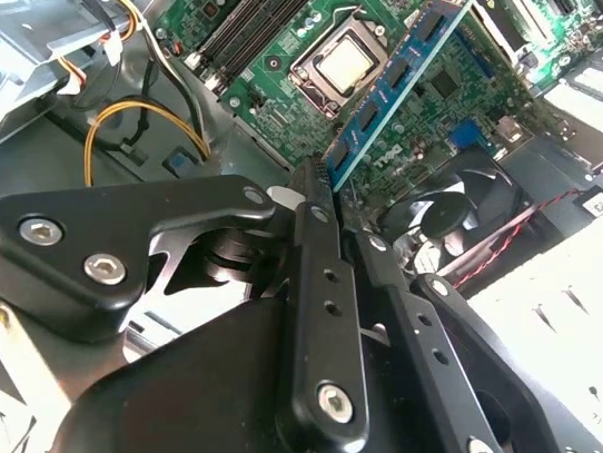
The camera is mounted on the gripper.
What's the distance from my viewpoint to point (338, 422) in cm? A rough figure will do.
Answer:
About 6 cm.
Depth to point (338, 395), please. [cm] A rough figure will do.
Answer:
About 7 cm.
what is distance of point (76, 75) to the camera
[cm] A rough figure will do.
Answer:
About 27 cm.
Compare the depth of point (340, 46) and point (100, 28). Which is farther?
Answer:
Point (340, 46).
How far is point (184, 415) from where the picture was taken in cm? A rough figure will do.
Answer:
About 6 cm.
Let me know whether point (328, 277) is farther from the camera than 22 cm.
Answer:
No.
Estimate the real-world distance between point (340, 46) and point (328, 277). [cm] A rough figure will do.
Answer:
About 26 cm.
